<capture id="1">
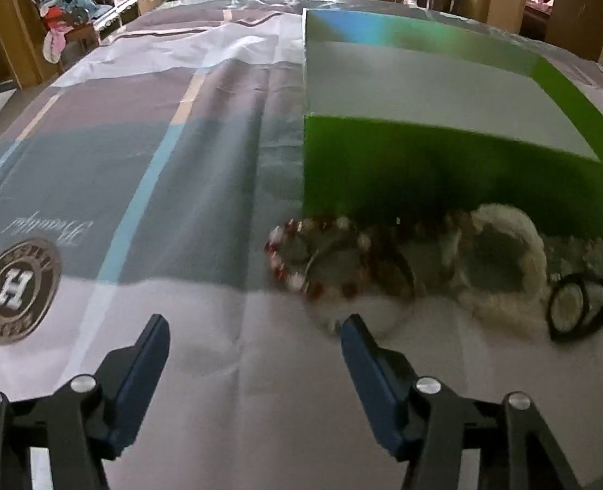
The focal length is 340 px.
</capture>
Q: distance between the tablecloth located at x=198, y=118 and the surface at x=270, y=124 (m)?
About 0.065 m.

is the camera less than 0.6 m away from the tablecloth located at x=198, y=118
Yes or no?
Yes.

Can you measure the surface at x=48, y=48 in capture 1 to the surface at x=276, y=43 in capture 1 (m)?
approx 2.898 m

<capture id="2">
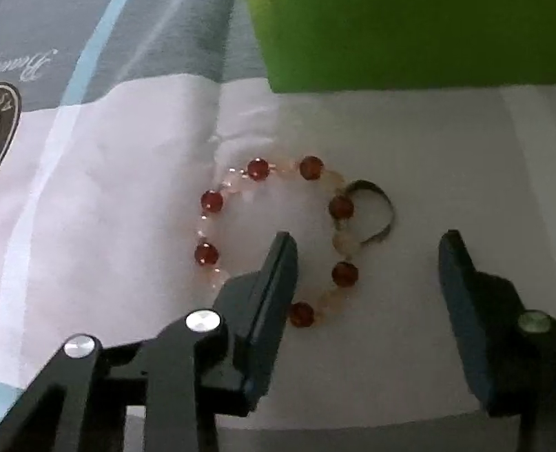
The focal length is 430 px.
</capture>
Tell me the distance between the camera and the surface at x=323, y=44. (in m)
The depth is 0.134 m.

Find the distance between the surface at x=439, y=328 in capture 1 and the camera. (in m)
Maybe 0.161 m.

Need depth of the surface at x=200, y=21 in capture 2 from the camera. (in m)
About 0.190 m from the camera.

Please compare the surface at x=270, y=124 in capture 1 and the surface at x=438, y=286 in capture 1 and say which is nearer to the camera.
The surface at x=438, y=286 in capture 1 is nearer.

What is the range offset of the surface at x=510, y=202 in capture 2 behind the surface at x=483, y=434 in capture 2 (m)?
That's about 0.025 m.

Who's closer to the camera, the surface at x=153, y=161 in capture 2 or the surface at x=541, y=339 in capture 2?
That's the surface at x=541, y=339 in capture 2.

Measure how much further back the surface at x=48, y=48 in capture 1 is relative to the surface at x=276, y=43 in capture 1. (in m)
That's about 1.474 m.

